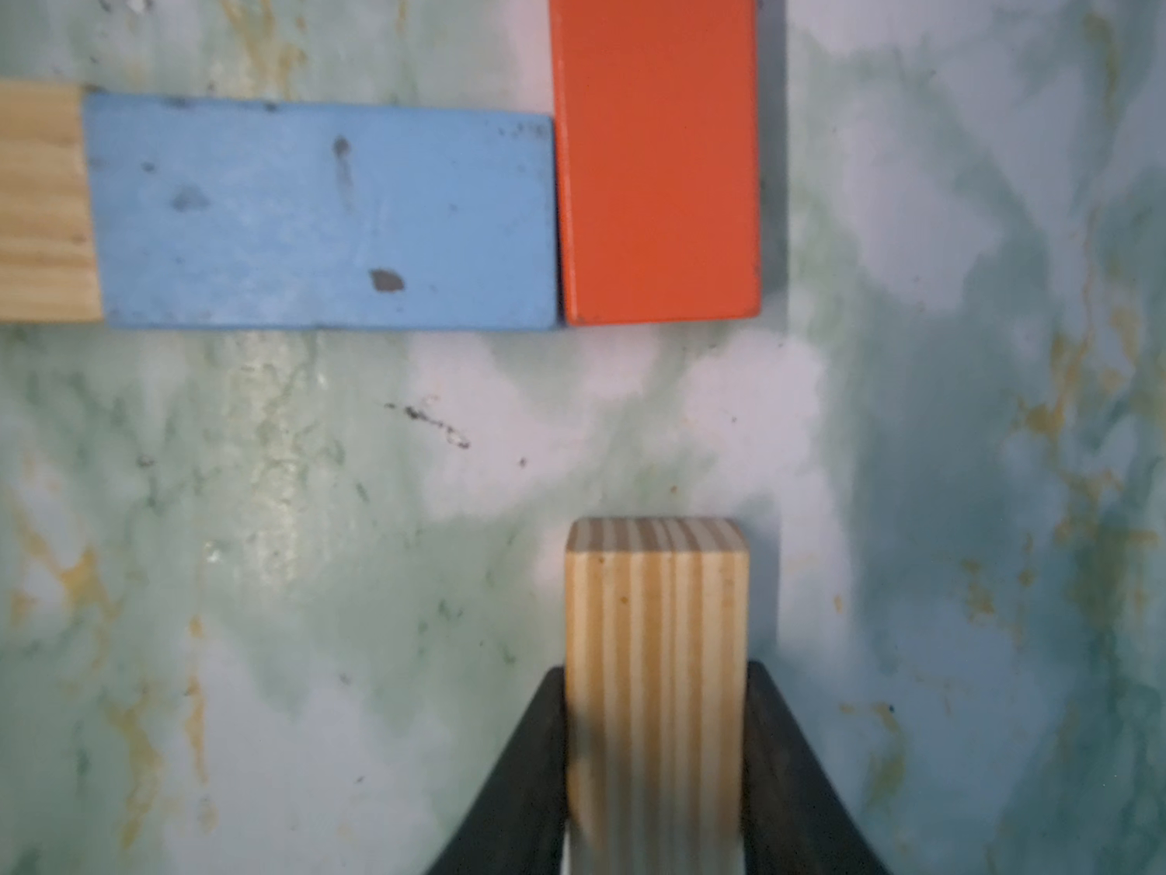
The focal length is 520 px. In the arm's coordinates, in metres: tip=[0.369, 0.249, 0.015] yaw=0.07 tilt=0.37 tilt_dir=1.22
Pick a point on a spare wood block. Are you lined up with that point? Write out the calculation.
Spare wood block: pixel (658, 590)
Where the gripper would land: (639, 696)
Error right in the picture ~ 0.001 m
Error up in the picture ~ 0.026 m
Picture right, in the arm's axes = (cos(yaw), sin(yaw)) = (cos(0.07), sin(0.07)) = (0.998, 0.070)
Picture up, in the arm's axes = (-sin(yaw), cos(yaw)) = (-0.070, 0.998)
Move = error right * picture right + error up * picture up = 0.001 * (0.998, 0.070) + 0.026 * (-0.070, 0.998) = (-0.001, 0.026) m
New position = tip + move = (0.369, 0.249) + (-0.001, 0.026) = (0.368, 0.275) m
Distance to move = sqrt((-0.001)**2 + 0.026**2) = 0.026 m
Lined up (within 0.02 m)? 0.026 >= 0.02, so no
